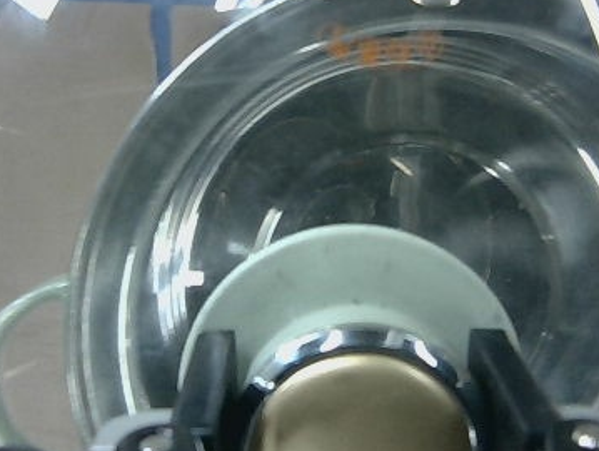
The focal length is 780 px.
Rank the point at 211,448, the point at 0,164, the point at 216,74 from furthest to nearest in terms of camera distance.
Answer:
the point at 0,164 > the point at 216,74 > the point at 211,448

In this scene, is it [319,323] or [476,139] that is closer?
[319,323]

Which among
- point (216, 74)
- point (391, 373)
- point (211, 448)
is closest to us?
point (211, 448)

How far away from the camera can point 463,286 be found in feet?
0.510

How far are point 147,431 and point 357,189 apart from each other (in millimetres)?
111

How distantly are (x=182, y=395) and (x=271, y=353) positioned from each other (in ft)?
0.061

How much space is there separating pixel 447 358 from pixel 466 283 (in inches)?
0.96

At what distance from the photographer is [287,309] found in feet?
0.502

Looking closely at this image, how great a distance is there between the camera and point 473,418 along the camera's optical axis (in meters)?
0.121

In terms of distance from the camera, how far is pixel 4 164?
13.79 inches

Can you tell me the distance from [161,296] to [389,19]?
93 mm

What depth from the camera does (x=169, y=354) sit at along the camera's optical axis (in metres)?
0.206

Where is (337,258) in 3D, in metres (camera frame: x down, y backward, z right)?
(0.006, -0.154, 0.008)

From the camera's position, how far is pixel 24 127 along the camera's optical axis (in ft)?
1.144

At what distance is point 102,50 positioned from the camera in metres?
0.351

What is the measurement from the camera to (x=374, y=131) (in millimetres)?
209

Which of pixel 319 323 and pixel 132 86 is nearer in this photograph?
pixel 319 323

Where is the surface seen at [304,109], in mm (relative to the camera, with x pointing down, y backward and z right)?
(-30, -203, 1)

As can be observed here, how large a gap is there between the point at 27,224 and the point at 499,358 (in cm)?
27.3

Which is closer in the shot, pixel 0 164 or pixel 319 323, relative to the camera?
pixel 319 323

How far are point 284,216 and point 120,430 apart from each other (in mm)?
103

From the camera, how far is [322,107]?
204 millimetres

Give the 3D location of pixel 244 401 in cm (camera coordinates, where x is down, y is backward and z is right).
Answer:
(2.8, -12.6, -0.9)
